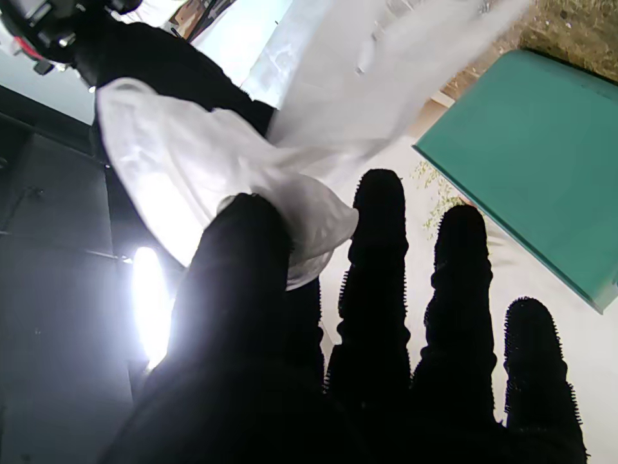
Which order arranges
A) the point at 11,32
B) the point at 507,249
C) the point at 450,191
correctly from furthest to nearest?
1. the point at 450,191
2. the point at 507,249
3. the point at 11,32

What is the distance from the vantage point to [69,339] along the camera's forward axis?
2.637 meters

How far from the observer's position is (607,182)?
0.242 meters

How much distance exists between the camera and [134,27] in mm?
209

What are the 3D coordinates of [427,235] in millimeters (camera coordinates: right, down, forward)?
(273, 8, 783)

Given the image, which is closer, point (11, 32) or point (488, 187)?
point (11, 32)

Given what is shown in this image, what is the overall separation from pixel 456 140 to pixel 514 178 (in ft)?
0.251

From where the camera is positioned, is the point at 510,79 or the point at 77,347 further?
the point at 77,347

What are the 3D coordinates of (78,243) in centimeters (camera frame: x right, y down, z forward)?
(-191.5, 9.7, 316.4)

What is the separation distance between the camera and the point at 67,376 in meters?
2.487

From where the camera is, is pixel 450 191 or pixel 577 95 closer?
pixel 577 95

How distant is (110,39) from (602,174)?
0.337 meters

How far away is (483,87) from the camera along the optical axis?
0.343 m

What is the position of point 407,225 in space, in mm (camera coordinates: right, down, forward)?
(243, -17, 837)

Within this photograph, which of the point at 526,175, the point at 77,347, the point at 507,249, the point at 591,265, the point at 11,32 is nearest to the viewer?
the point at 11,32

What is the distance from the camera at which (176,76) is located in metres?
0.213

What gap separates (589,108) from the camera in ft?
0.865

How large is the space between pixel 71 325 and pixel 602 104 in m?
3.208

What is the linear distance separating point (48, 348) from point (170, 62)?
300.9 centimetres

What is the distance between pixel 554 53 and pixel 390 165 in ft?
2.156

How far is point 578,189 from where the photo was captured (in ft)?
0.832

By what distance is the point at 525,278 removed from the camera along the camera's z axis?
597 millimetres

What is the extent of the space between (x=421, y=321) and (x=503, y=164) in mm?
504
